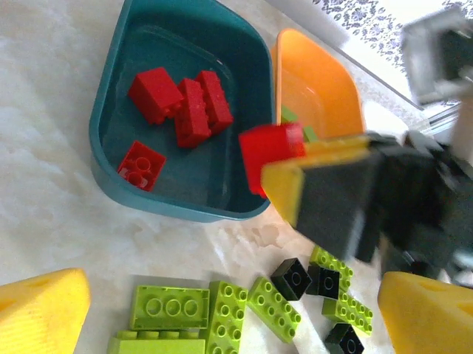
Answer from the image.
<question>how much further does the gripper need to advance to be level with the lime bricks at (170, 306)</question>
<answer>0.096 m</answer>
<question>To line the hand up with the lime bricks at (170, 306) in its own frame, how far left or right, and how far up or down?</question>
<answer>Left: 0.051 m, down: 0.124 m</answer>
